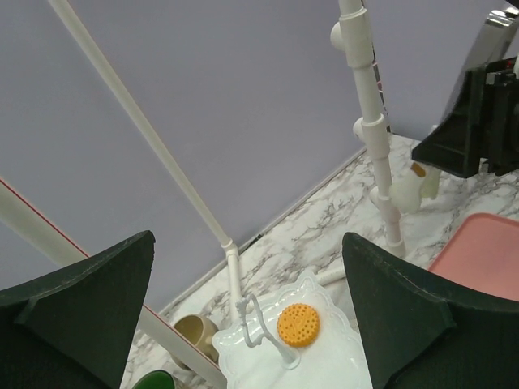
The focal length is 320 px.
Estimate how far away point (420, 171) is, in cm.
39.7
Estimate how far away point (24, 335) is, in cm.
6.8
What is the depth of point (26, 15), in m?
0.491
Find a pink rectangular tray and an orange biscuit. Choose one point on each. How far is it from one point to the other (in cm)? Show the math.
Pink rectangular tray: at (478, 259), depth ≈ 58.3 cm
Orange biscuit: at (298, 322), depth ≈ 35.0 cm
Offset in the image plane ≈ 36.3 cm
Depth offset = 58.3 − 35.0 = 23.3 cm
Distance = √(offset in the image plane² + depth offset²) = √(36.3² + 23.3²) = 43.1 cm
